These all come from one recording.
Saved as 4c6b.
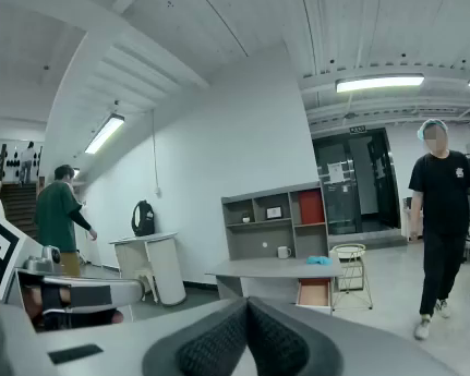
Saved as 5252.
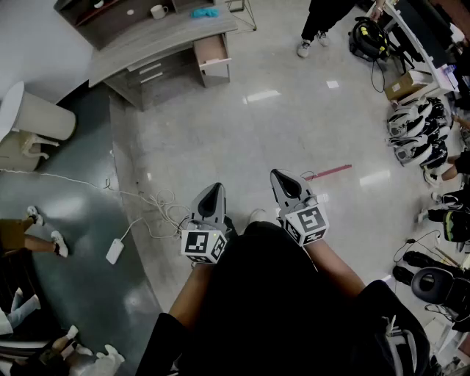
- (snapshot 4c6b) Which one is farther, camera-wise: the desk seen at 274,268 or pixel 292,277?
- The desk seen at 274,268
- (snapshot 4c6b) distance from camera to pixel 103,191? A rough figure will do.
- 3.3 m
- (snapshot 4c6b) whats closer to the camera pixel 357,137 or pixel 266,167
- Pixel 266,167
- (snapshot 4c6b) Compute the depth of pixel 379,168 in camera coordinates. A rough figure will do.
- 3.2 m
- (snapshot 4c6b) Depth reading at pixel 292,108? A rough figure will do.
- 1.4 m
